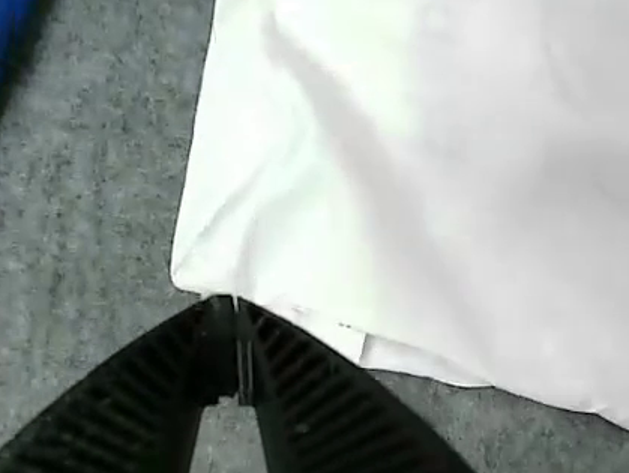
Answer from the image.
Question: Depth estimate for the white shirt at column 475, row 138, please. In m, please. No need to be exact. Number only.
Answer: 0.22

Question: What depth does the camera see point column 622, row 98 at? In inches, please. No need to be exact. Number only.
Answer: 9

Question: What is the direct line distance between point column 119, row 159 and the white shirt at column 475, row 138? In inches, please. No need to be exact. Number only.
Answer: 4

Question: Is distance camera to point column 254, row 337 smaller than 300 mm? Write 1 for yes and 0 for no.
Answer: 1

